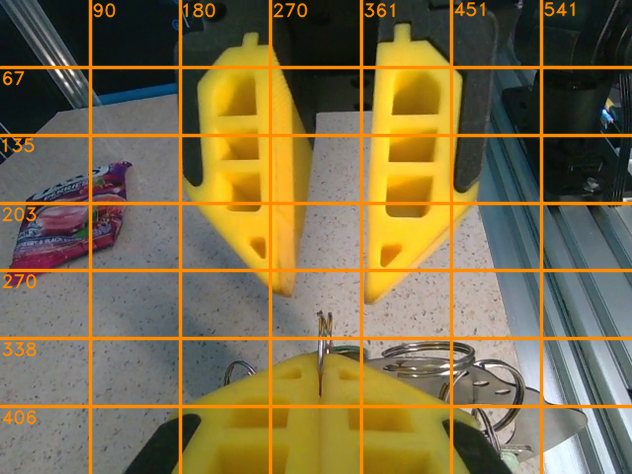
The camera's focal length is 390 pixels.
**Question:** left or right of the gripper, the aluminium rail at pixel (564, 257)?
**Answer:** Right.

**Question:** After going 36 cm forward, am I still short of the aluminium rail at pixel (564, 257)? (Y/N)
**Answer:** N.

